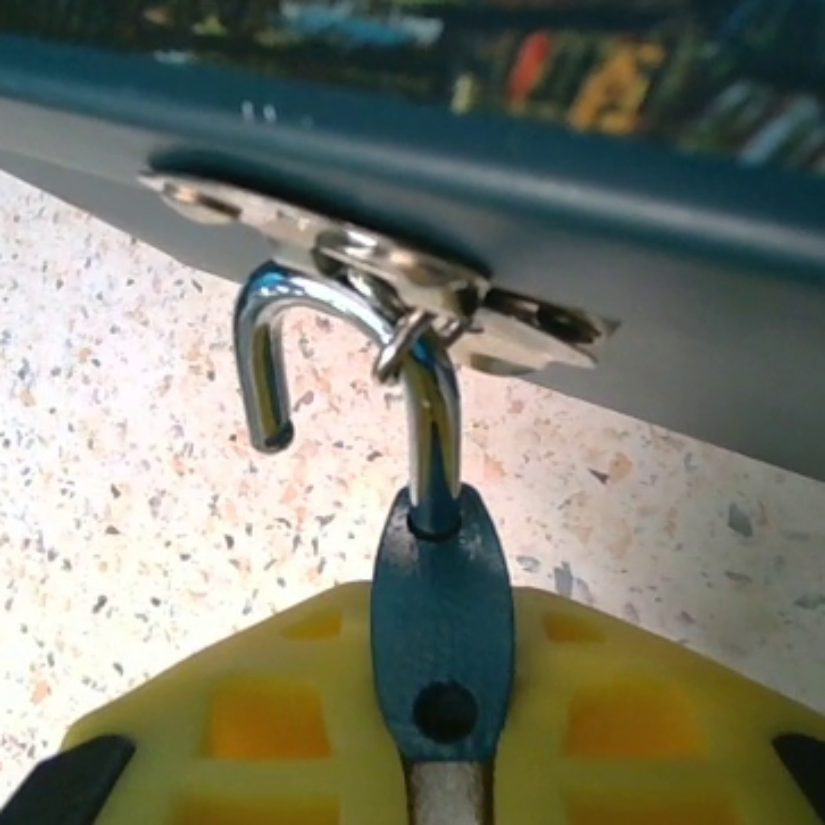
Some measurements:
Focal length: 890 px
Assuming the blue padlock seen at (x=439, y=605) stays put, should the hasp seen at (x=537, y=321) be carried down or up in the picture to reach it?
1: down 2: up
1: down
Is it left or right that the hasp seen at (x=537, y=321) needs to move in order to be horizontally centred in the image?
1: left 2: right
1: left
